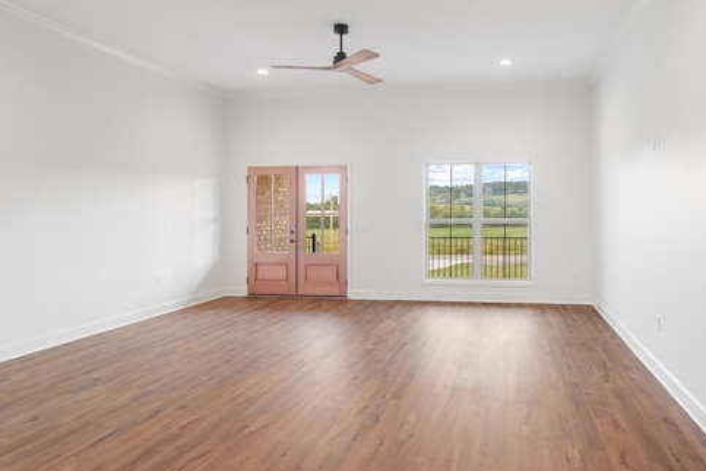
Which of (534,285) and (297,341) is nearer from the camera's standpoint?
(297,341)

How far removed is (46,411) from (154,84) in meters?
4.39

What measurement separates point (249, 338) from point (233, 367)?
1.08 metres

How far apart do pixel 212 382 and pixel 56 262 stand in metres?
2.34

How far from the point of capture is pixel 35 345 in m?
5.25

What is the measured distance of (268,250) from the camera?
8.51 m

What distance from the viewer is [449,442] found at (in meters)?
3.04

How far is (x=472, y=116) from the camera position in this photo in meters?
7.74

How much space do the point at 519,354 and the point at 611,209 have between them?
221cm

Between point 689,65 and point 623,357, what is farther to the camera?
point 623,357

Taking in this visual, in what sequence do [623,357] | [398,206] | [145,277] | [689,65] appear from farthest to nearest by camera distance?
[398,206] > [145,277] > [623,357] > [689,65]

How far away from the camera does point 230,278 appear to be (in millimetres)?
8657

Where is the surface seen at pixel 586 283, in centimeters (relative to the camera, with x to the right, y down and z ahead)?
(323, 65, 743)

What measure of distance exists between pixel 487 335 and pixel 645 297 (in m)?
1.66

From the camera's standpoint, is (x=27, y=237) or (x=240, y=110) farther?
(x=240, y=110)

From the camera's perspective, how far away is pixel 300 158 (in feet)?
27.4

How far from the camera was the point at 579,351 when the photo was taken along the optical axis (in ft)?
16.2

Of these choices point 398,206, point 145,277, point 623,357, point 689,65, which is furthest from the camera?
point 398,206

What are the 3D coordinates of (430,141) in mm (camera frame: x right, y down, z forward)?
(1138, -1382, 7897)

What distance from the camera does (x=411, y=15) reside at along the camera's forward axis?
481 cm

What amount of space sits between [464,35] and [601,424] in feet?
12.5

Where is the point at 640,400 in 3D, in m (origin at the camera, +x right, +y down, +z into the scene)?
(1.93, 1.10, 3.63)

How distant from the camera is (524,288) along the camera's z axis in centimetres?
769
